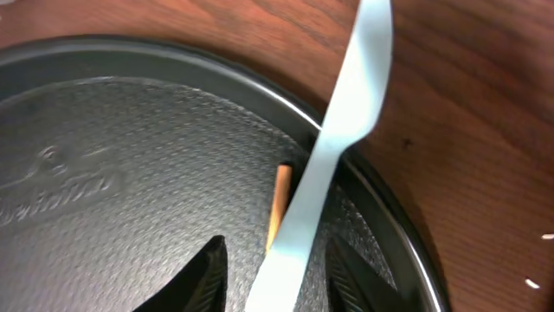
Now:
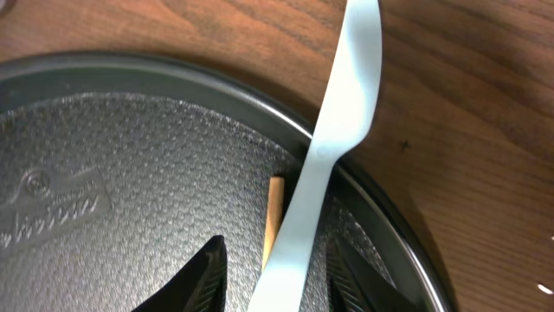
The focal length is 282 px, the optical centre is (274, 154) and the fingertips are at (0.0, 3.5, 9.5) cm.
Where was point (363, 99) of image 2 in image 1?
[370, 96]
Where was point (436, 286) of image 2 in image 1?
[431, 277]
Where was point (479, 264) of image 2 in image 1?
[471, 258]
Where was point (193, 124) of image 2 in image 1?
[206, 111]
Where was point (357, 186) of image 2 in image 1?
[361, 178]
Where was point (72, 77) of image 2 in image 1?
[91, 60]
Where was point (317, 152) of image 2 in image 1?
[325, 143]
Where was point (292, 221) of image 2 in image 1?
[298, 207]
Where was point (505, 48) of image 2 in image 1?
[509, 54]
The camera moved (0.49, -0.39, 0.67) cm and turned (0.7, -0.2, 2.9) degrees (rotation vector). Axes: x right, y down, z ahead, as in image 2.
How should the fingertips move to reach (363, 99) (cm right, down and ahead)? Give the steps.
Match in image 1: (370, 96)
Lens distortion: small
With the camera's turn undone = (370, 96) rotated by (-0.7, 0.2, -2.9) degrees = (368, 95)
Parallax in x = 368 - 363 = 5 px, too small to triangulate
Depth by eye ≈ 12.3 cm
Right of the camera = (x - centre x) · depth / focal length = (363 - 274) · 12.3 / 282 = 3.9 cm
Down from the camera = (y - centre y) · depth / focal length = (99 - 154) · 12.3 / 282 = -2.4 cm
Offset = (right, down, depth) - fingertips = (3.9, -2.4, 12.3) - (0.0, 3.5, 9.5) = (3.9, -5.9, 2.8) cm
Would closing now pinch that exact spot? no
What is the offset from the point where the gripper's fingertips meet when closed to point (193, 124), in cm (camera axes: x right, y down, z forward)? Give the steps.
Match in image 1: (206, 111)
Lens distortion: small
With the camera's turn undone = (206, 111) rotated by (-0.7, 0.2, -2.9) degrees = (205, 118)
Parallax in x = 205 - 193 = 12 px
Pixels from centre = 205 - 274 = -69 px
Depth = (focal length · move right - pixels from centre · move ahead) / parallax = (282 · 0.49 - (-69) · 0.67) / 12 = (138.18 - (-46.23)) / 12 = 184.41 / 12 = 15.4 cm
Right of the camera = (x - centre x) · depth / focal length = (193 - 274) · 15.4 / 282 = -4.4 cm
Down from the camera = (y - centre y) · depth / focal length = (124 - 154) · 15.4 / 282 = -1.6 cm
Offset = (right, down, depth) - fingertips = (-4.4, -1.6, 15.4) - (0.0, 3.5, 9.5) = (-4.4, -5.1, 5.9) cm
Would closing now pinch that exact spot? no
